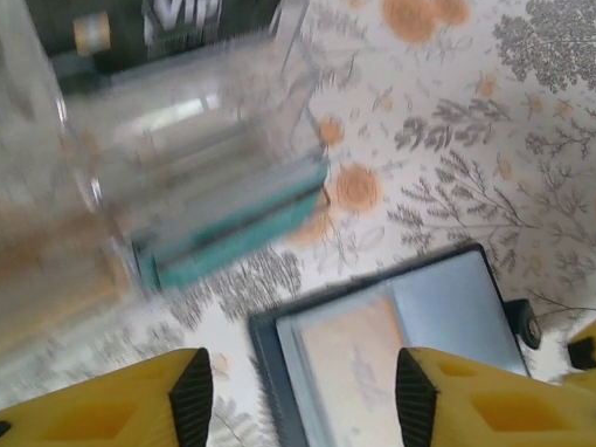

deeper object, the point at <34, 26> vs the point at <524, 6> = point at <524, 6>
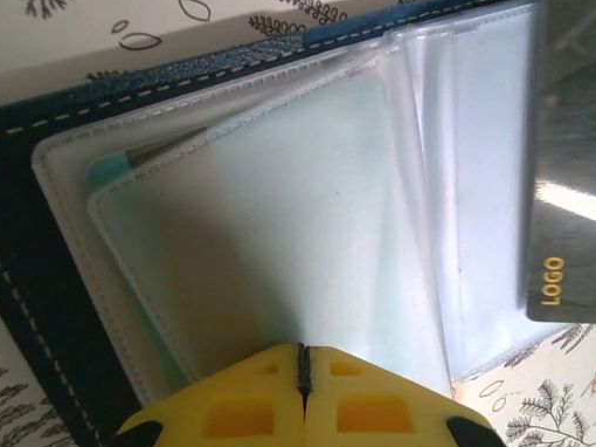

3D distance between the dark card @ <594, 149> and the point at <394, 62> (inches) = 2.1
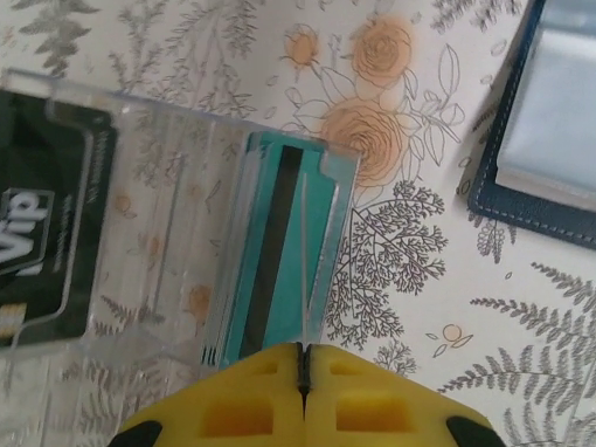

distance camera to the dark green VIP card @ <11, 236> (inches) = 6.0
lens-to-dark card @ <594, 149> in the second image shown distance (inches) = 4.0
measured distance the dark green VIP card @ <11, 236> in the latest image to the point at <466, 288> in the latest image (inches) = 6.8
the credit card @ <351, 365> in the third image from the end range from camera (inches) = 9.4
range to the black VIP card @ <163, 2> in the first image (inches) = 5.8
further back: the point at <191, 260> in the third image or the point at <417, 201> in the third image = point at <191, 260> in the third image
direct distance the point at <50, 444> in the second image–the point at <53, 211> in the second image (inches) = 1.8
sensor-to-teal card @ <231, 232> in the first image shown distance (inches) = 7.9
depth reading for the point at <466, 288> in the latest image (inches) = 7.5
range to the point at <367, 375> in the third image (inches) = 3.0
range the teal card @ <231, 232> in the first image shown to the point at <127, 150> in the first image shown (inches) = 2.2
